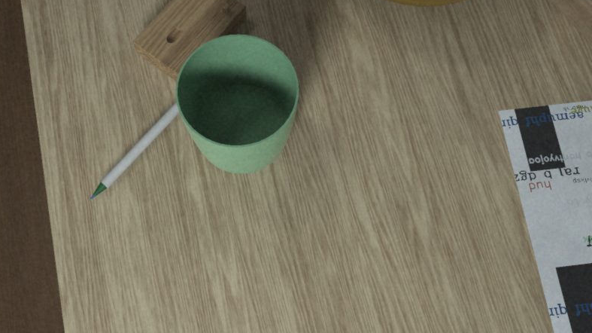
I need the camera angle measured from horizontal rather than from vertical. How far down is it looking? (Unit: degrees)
72°
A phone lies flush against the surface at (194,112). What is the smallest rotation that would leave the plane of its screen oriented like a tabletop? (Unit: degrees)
83°
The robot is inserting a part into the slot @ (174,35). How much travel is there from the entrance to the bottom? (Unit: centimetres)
0.5 centimetres
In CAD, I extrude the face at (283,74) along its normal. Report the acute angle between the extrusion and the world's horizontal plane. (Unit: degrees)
3°
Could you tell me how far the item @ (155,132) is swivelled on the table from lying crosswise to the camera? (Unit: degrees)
51°
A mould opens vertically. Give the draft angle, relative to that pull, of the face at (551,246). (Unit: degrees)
90°
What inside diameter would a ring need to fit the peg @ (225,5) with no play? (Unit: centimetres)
0.6 centimetres
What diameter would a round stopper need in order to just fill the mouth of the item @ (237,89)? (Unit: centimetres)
8.3 centimetres
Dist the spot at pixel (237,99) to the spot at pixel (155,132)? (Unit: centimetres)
7.1 centimetres
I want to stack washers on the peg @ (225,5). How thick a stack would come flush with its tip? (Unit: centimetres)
0.8 centimetres
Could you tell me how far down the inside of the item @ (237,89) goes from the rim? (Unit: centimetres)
7.1 centimetres
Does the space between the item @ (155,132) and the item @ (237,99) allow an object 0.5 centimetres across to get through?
yes
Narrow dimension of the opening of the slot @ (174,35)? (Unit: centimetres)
0.8 centimetres
